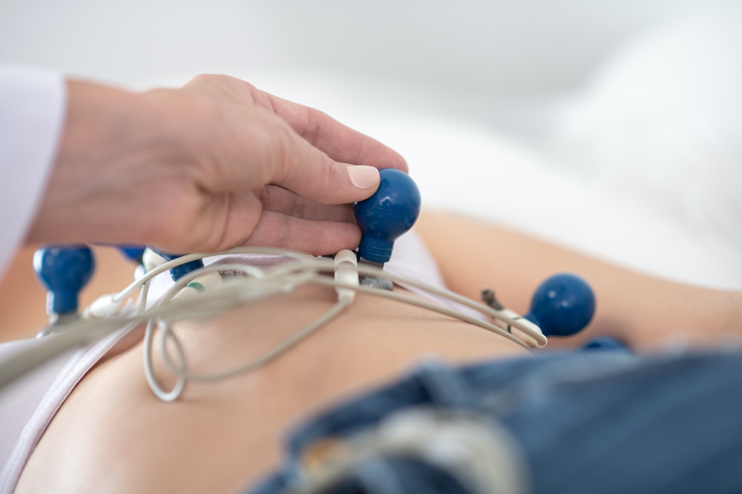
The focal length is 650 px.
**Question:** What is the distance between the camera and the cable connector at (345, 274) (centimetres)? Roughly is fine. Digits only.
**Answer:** 26

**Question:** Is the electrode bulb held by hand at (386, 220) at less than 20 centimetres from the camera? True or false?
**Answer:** False

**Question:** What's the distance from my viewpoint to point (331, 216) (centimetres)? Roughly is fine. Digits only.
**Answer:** 31

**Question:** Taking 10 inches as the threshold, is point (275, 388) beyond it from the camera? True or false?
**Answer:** False

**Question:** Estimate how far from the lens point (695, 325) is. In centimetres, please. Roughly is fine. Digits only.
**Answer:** 35

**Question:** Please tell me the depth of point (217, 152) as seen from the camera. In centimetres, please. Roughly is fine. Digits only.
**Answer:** 24

